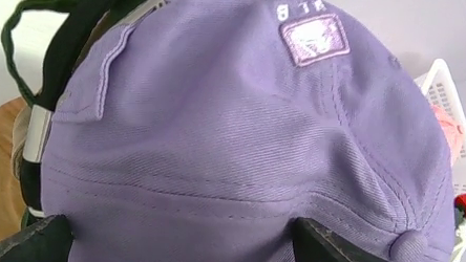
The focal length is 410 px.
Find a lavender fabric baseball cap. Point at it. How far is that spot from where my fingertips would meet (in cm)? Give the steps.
Where the fingertips would meet: at (179, 226), depth: about 14.9 cm
Lavender fabric baseball cap: at (227, 115), depth: about 12.1 cm
Forward = object depth - fingertip depth = 12.1 - 14.9 = -2.8 cm
Right of the fingertips: about 1.5 cm
Down from the fingertips: about -3.6 cm
Distance = sqrt(forward^2 + right^2 + down^2) = sqrt((-2.8)^2 + 1.5^2 + (-3.6)^2) = 4.8 cm
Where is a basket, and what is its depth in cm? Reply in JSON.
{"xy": [437, 84], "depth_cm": 68.6}
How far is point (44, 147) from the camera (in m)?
0.15
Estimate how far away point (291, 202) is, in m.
0.13
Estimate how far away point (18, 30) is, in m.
0.33
